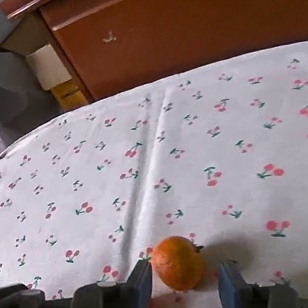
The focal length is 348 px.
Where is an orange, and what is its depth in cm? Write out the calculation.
Pixel: (178, 262)
Endpoints: (158, 243), (199, 284)
Size in pixels = sqrt((199 - 158)**2 + (284 - 243)**2) = 58 px
True size ~ 3.4 cm
Depth = focal length * true size / size in pixels = 348 * 3.4 / 58 = 20.4 cm
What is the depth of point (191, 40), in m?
0.34
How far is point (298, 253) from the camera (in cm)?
19.1
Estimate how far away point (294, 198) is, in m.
0.22
